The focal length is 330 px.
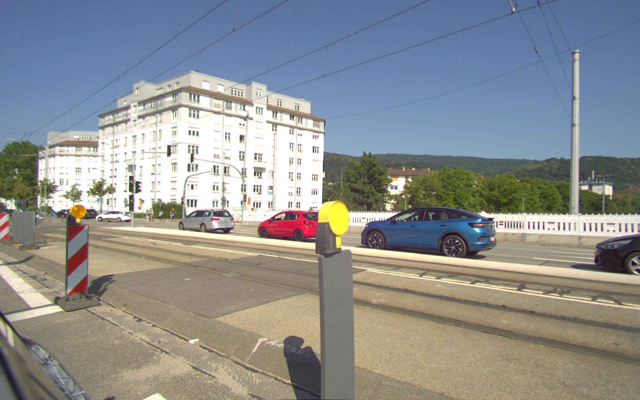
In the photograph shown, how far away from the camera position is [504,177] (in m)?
76.7

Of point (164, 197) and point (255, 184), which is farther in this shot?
point (255, 184)

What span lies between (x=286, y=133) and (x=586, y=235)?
53946 millimetres

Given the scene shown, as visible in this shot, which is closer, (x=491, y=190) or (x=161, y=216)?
(x=161, y=216)

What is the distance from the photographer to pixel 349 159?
173ft

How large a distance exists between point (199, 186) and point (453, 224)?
49.1 metres

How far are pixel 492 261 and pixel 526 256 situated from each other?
247cm

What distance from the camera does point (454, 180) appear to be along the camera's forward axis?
60.8m

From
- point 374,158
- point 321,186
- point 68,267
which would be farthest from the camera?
point 321,186

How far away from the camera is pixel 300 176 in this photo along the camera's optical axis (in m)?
66.2

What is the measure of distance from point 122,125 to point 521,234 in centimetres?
6823

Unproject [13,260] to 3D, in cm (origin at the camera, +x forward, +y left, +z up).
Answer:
(945, 858, -169)

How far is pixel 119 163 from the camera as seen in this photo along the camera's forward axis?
6382 centimetres

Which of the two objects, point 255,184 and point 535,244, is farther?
point 255,184

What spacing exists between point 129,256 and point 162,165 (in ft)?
164

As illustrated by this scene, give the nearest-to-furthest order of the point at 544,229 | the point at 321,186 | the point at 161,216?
the point at 544,229 → the point at 161,216 → the point at 321,186

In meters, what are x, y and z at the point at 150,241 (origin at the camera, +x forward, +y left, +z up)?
(13.98, 6.90, -1.73)

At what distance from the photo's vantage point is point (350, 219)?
24.0 meters

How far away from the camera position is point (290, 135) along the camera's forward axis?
64.7 metres

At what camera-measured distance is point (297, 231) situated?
49.7 feet

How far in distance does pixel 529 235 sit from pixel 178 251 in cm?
1591

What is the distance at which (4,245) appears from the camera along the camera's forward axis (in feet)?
39.2

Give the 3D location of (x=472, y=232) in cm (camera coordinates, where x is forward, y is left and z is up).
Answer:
(992, -470, -99)
